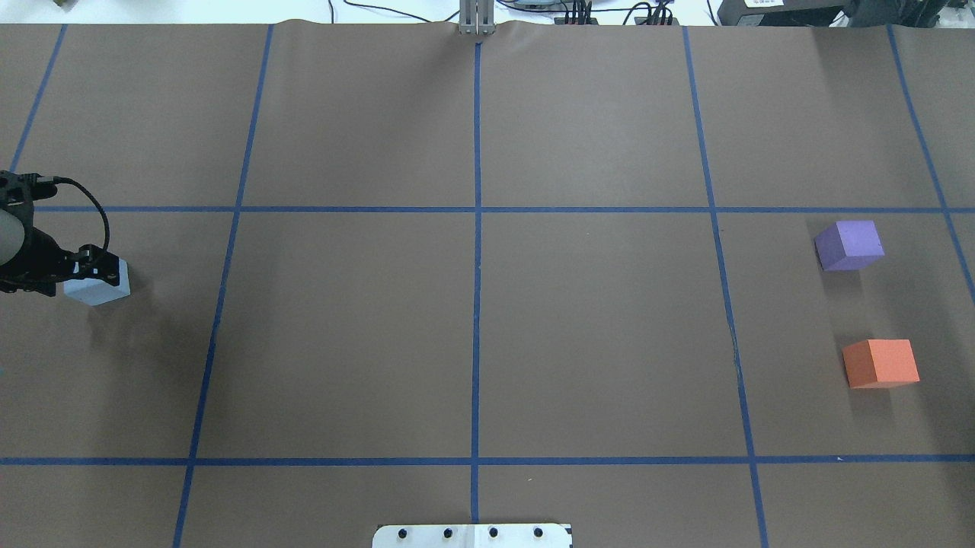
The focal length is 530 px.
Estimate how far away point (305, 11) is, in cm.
119.6
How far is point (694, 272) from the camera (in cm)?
86.3
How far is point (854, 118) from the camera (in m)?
0.98
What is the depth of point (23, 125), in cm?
93.8
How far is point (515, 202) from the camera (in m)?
0.91
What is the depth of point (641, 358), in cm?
81.8
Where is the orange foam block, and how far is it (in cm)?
(871, 363), 76.0 cm
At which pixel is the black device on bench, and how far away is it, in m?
(822, 13), 1.133 m
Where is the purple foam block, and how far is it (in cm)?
(843, 246), 82.5 cm
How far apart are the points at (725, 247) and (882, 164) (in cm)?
34.4
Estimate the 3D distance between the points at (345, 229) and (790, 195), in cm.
76.5
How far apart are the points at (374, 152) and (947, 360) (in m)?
0.99
